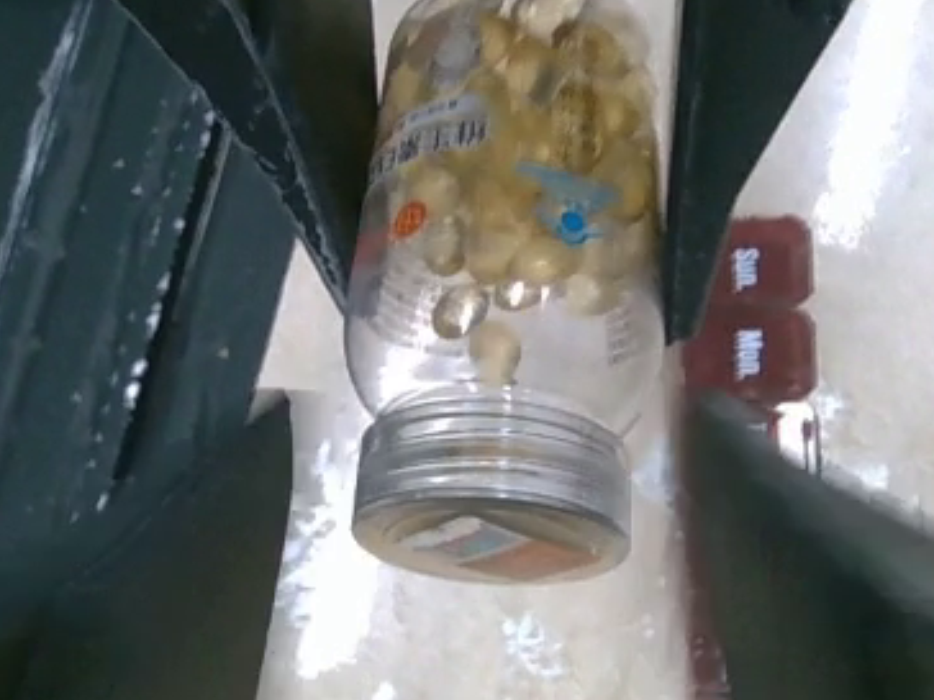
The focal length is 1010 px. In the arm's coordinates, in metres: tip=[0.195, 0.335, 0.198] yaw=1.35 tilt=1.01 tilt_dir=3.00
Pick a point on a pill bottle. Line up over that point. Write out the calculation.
Pill bottle: at (506, 319)
Where the gripper would land: (490, 411)
Offset right in the image ≈ 0.003 m
Offset up in the image ≈ 0.013 m
Image right, in the arm's axes = (cos(yaw), sin(yaw)) = (cos(1.35), sin(1.35)) = (0.219, 0.976)
Image up, in the arm's axes = (-sin(yaw), cos(yaw)) = (-0.976, 0.219)
Move = offset right × image right + offset up × image up = 0.003 × (0.219, 0.976) + 0.013 × (-0.976, 0.219) = (-0.012, 0.006) m
Target = tip + move = (0.195, 0.335) + (-0.012, 0.006) = (0.183, 0.341) m
Length of the move = √((-0.012)² + 0.006²) = 0.013 m
Lined up before moving (within 0.02 m)? 0.013 < 0.02, so yes
